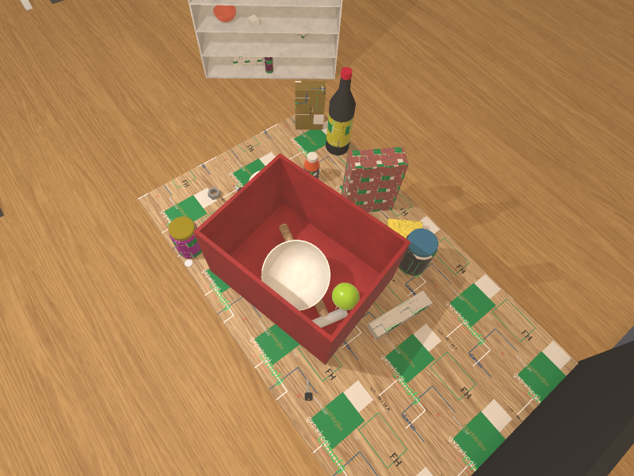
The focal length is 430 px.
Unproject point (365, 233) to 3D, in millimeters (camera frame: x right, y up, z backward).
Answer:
(123, 11, -1073)

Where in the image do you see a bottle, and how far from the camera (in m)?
(341, 116), 1.220 m

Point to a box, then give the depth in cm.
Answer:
(399, 315), 109.2 cm

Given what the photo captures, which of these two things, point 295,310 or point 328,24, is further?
point 328,24

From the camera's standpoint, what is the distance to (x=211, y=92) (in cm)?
272.3

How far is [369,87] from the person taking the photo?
2.81 meters

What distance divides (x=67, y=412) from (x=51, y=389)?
13.0 cm

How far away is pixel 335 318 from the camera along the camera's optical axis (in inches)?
42.86

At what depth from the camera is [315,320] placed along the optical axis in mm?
1084

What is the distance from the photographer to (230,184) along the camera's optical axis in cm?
130.2

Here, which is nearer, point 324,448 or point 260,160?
point 324,448

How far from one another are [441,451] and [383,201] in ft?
2.15

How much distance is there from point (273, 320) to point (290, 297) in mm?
76

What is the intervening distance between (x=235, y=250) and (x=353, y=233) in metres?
0.34

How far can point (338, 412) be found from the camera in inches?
39.64

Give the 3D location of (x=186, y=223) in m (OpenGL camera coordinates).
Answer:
(-0.337, 0.038, -1.098)

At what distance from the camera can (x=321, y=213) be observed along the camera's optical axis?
1.16 meters

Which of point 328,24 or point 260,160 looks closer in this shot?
point 260,160

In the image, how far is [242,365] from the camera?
192.8cm
